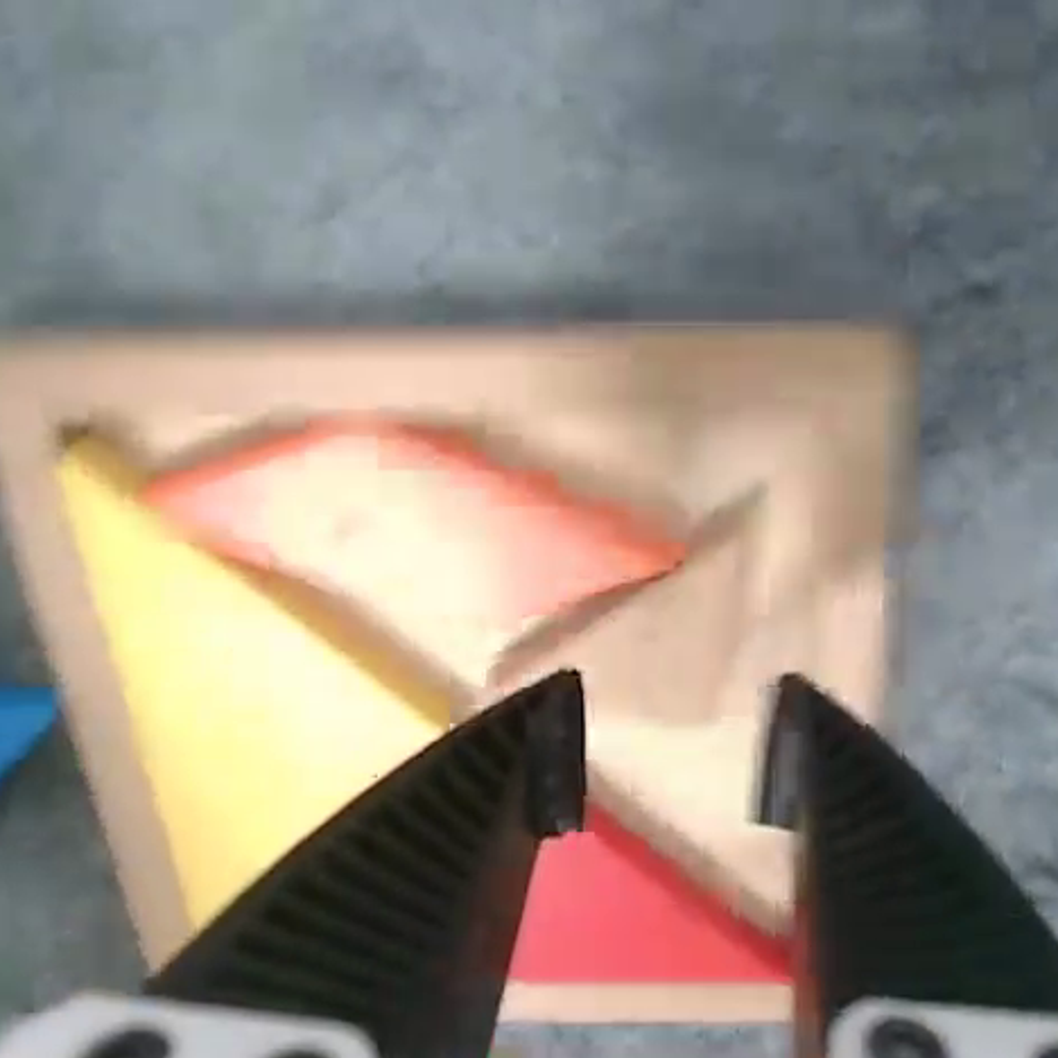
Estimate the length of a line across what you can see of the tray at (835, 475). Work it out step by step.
True size: about 12.4 cm
Edges: (55, 673), (887, 673)
Apparent size = 887 - 55 = 832 px
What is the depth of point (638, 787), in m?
0.16
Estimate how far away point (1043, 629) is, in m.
0.15
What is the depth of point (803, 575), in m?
0.15
